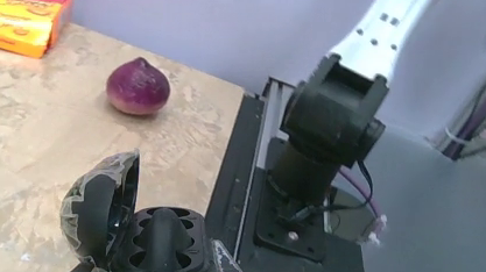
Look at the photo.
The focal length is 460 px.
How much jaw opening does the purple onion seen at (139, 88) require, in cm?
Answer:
6.7 cm
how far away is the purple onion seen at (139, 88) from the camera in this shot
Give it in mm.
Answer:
519 mm
